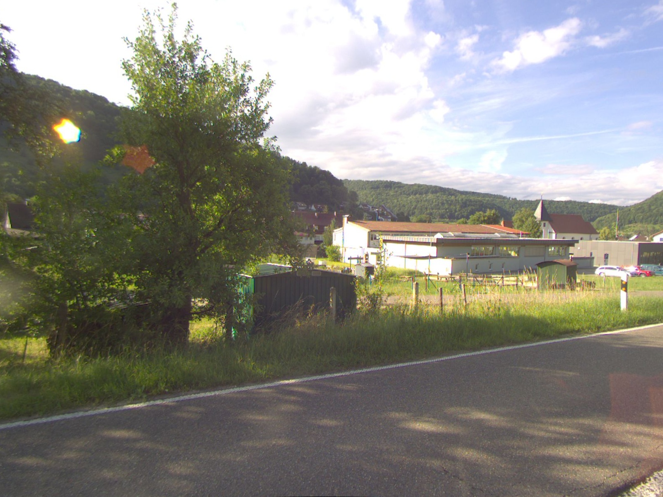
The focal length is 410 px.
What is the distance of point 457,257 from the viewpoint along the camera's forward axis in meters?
56.5

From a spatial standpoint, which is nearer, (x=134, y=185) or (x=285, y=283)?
(x=134, y=185)

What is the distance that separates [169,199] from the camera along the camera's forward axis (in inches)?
246

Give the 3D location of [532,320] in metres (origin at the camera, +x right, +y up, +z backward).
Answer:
(3.88, -1.34, -7.92)

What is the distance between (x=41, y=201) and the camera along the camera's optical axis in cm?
658

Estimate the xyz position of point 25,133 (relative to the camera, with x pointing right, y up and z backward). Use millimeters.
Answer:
(-5572, 2014, -7346)

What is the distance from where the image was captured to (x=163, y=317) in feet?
22.0

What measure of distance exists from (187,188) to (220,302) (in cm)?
191

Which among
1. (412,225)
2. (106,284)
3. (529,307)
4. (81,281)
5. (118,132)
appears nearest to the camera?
(118,132)

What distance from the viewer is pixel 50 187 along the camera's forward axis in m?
5.55

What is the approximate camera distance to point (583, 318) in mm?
8470

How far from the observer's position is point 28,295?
6249 millimetres

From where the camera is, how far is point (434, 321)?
694cm

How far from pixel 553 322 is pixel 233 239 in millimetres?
6324

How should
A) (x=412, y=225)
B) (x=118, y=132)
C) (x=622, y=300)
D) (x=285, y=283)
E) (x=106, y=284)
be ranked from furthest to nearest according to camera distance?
(x=412, y=225)
(x=622, y=300)
(x=285, y=283)
(x=106, y=284)
(x=118, y=132)

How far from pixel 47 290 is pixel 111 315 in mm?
1041

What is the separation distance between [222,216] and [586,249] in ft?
272

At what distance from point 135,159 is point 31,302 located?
2603 millimetres

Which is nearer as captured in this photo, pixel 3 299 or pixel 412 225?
pixel 3 299

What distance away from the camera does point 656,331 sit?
314 inches

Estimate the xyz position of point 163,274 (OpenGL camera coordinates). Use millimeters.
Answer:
(-2630, -389, -6327)

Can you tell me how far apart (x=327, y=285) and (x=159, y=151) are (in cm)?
397
